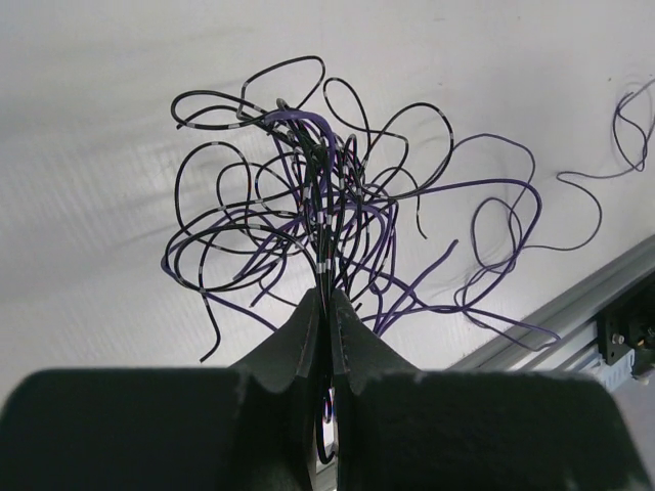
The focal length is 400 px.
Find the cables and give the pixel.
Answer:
(307,205)

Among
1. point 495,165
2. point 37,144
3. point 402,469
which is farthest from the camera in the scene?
point 495,165

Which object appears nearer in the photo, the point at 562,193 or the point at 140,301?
the point at 140,301

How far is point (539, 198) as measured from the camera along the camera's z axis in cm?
35.2

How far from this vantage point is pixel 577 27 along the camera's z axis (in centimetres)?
33.4

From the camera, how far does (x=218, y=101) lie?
0.725ft

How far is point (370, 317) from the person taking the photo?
292 millimetres

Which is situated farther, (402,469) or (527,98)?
(527,98)

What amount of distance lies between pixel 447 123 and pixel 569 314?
0.849 feet

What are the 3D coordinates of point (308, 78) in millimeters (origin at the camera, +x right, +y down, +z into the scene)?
(-4, -109, 240)

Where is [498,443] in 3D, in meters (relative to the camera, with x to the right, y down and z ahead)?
(0.013, 0.013, 0.028)

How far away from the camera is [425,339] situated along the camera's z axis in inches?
12.64

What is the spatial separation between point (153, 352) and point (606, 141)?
446 mm

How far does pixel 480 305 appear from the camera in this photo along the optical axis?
34.2cm

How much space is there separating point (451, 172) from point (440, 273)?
0.262 feet

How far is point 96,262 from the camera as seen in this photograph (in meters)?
0.21

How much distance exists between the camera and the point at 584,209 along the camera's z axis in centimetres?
38.4

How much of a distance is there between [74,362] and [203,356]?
0.07m
